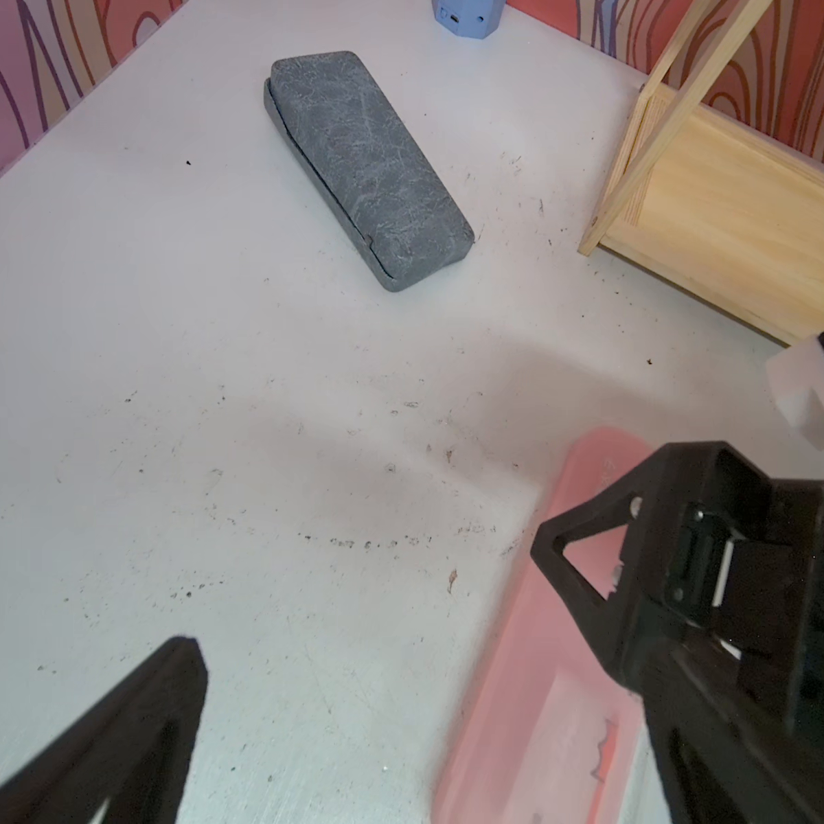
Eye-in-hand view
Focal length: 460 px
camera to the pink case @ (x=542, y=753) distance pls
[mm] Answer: 218 millimetres.
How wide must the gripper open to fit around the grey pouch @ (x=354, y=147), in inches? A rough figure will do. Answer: 3 inches.
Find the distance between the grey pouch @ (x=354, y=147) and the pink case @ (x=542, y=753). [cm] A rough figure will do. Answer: 33 centimetres.
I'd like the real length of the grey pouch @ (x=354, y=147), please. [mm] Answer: 163 millimetres.
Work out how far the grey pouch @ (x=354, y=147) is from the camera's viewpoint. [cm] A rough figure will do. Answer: 29 centimetres.
